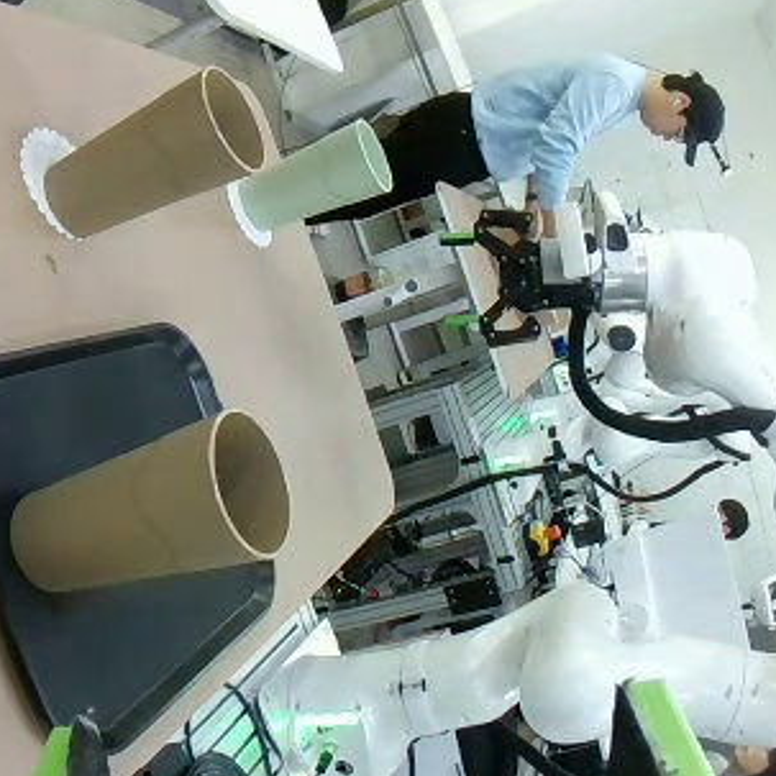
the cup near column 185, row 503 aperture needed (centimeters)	7.2
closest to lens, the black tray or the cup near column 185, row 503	cup
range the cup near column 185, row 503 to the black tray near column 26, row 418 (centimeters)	17.1
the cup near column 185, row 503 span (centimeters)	17.2
